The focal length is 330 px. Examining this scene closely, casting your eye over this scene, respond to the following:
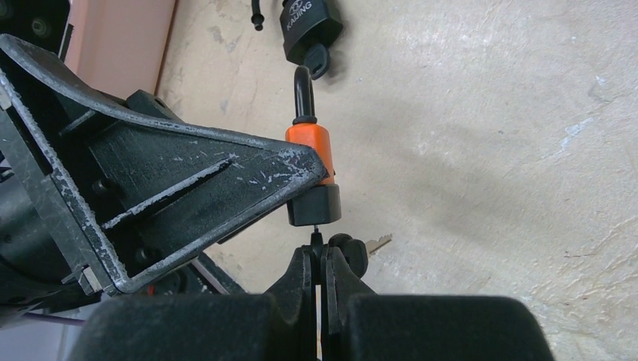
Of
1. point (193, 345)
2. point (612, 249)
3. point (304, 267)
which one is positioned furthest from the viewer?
point (612, 249)

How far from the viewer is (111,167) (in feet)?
0.411

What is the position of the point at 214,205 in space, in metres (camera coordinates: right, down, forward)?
(-0.042, 0.008, 0.125)

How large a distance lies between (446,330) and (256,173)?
0.335ft

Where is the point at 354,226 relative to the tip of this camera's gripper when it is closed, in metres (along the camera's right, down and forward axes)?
(0.026, 0.008, 0.119)

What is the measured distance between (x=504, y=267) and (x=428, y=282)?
0.051 m

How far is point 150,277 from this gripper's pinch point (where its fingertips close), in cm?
6.9

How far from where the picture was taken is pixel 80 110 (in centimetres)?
12.0

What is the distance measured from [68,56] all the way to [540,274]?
1.696 ft

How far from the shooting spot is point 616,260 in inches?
6.54

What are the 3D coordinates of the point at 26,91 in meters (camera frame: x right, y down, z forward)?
(-0.105, -0.033, 0.114)

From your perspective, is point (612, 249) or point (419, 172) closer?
point (612, 249)

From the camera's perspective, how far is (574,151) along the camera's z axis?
17.8 cm

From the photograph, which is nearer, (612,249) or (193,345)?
(193,345)

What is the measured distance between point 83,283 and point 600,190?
0.791 feet

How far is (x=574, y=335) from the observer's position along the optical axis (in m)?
0.176

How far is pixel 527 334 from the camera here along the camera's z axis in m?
0.031

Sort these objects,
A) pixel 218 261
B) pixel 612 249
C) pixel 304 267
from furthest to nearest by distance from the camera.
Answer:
pixel 218 261 > pixel 612 249 > pixel 304 267

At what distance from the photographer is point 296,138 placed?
0.134 meters

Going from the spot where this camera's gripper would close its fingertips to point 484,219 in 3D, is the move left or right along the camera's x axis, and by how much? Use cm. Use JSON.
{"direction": "right", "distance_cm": 10.3}

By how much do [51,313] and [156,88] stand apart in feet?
1.064

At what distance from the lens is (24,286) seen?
0.143 m

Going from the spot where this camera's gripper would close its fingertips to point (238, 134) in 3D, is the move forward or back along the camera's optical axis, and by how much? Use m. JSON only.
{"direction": "back", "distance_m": 0.024}

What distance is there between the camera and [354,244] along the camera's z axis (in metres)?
0.153

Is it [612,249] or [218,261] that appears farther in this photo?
[218,261]

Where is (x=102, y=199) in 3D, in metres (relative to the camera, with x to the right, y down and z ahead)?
(-0.081, 0.005, 0.118)

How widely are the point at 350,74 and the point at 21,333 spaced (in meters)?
1.000
